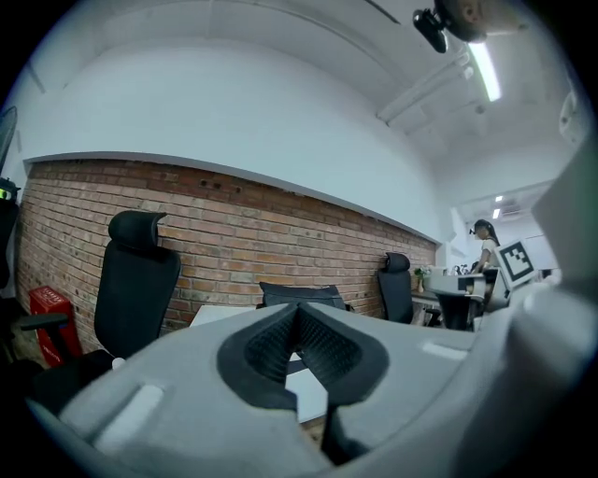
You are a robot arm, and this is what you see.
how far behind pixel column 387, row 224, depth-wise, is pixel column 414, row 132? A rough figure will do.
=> Estimated 0.28 metres.
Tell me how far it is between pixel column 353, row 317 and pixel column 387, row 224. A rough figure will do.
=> Looks like 1.43 metres.
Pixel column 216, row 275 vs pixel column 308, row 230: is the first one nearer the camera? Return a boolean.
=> True
